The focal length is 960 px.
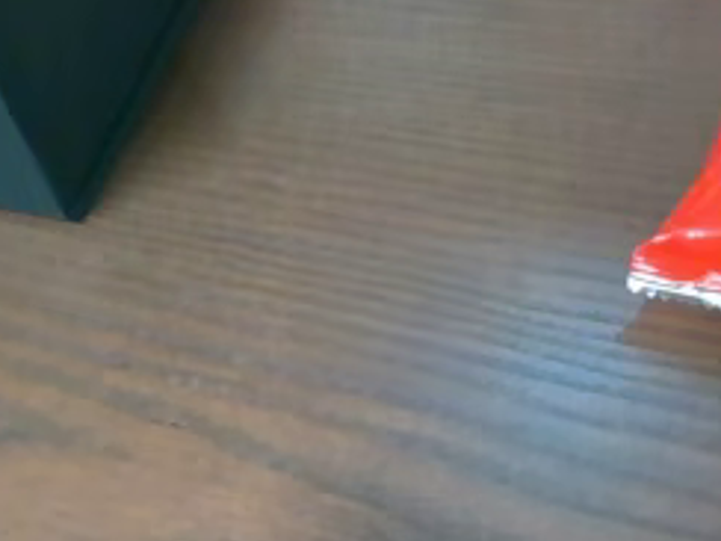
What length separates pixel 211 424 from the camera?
0.695ft

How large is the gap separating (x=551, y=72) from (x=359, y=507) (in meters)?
0.132

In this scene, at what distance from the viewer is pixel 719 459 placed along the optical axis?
0.199 m

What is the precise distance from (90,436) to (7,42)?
0.088 meters

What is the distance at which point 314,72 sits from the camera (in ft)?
0.897

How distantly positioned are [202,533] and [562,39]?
16.5 centimetres

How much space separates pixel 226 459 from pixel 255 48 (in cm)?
12.9

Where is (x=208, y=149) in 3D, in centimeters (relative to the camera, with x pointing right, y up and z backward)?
(-4.2, 3.2, -26.0)

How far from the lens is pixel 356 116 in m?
0.262

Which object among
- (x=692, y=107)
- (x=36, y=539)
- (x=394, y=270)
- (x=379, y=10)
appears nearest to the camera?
(x=36, y=539)

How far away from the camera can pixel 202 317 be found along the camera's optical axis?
0.229 meters

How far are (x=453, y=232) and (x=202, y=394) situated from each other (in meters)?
0.073

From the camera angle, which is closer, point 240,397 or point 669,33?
point 240,397

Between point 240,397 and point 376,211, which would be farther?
point 376,211

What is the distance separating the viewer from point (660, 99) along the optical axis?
10.13 inches

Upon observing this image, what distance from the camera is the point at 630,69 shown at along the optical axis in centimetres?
26.4

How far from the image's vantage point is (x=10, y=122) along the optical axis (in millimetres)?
216

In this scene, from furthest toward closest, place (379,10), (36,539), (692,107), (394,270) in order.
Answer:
(379,10) > (692,107) > (394,270) > (36,539)

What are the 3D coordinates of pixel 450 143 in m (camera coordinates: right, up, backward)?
(0.022, 0.032, -0.254)

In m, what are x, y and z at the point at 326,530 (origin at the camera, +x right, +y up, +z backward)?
(-0.007, -0.054, -0.195)

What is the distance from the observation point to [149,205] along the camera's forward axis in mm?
250

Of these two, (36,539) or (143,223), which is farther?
(143,223)

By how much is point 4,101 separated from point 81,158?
36mm
